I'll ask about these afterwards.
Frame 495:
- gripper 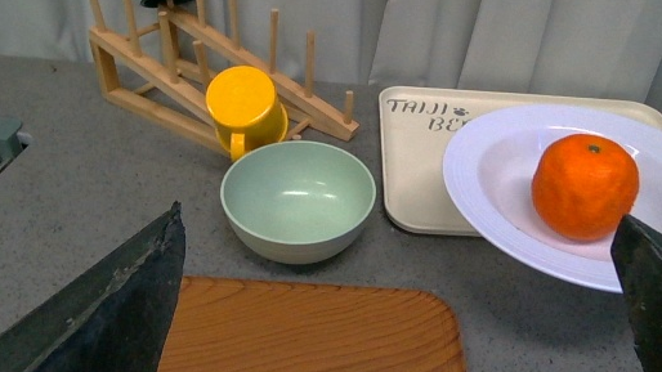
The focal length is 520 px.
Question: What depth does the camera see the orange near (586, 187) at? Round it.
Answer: About 39cm

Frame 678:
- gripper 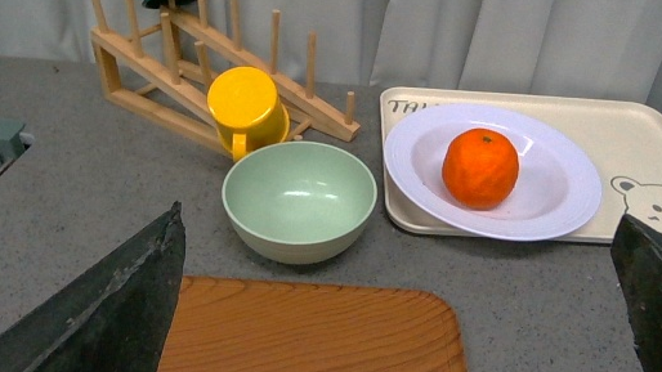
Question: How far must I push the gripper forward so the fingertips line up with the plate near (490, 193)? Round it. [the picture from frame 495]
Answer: About 27cm

